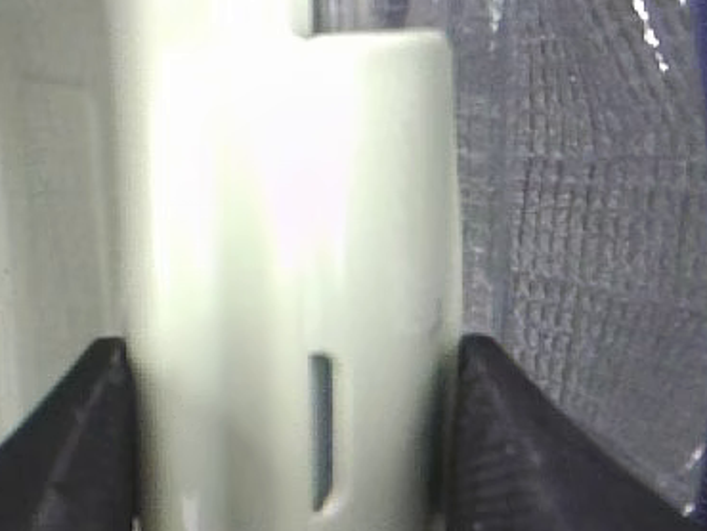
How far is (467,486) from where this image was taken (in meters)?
0.103

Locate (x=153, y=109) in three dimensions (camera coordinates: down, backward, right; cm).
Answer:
(-1.7, -10.0, -2.2)

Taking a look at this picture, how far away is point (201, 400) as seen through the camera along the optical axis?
10.2 cm

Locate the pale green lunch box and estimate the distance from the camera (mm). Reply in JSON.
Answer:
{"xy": [237, 123], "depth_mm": 98}

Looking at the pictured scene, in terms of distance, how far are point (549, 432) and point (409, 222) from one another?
27 millimetres

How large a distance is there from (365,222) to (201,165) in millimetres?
19

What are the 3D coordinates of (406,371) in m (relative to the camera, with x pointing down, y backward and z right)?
(0.012, -0.107, 0.006)

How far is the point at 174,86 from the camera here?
0.098 meters

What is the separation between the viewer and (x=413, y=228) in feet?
0.348

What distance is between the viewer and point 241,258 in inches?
3.92

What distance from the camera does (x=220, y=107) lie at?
0.098 meters

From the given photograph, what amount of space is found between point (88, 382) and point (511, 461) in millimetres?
45

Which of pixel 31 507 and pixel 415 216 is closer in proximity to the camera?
pixel 31 507

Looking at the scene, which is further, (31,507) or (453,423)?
(453,423)

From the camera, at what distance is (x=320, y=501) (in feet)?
0.348

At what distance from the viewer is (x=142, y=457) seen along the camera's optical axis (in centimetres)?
10.8
